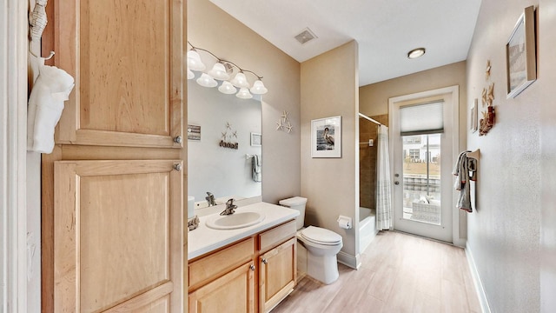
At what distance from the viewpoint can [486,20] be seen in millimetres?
1548

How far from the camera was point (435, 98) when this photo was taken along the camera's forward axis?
2914mm

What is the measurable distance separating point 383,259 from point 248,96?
99.7 inches

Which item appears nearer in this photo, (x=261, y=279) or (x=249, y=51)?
(x=261, y=279)

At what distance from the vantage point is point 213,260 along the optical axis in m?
1.14

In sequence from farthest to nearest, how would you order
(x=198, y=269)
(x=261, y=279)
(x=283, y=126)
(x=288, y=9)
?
(x=283, y=126) > (x=288, y=9) > (x=261, y=279) > (x=198, y=269)

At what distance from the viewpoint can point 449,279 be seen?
1.99 m

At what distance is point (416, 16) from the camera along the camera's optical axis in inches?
73.0

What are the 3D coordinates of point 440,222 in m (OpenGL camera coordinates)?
(2.44, -0.99, -2.89)

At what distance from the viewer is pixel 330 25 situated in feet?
6.50

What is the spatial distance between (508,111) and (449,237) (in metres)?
2.52

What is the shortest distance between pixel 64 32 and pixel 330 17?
1990 millimetres

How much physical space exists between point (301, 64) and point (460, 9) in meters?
1.65

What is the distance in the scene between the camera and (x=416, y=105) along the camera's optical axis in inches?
121

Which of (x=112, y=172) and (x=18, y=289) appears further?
(x=112, y=172)

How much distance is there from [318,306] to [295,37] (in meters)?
2.69

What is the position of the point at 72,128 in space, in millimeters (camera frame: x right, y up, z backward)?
(-669, 92, -624)

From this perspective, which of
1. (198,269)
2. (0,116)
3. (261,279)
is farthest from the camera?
(261,279)

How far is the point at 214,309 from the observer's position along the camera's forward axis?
1.15m

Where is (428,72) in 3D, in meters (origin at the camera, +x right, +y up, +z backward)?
(2.31, 1.28, -2.93)

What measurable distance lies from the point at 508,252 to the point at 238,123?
209 centimetres

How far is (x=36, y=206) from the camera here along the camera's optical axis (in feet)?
1.88

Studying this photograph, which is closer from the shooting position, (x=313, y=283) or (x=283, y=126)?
(x=313, y=283)
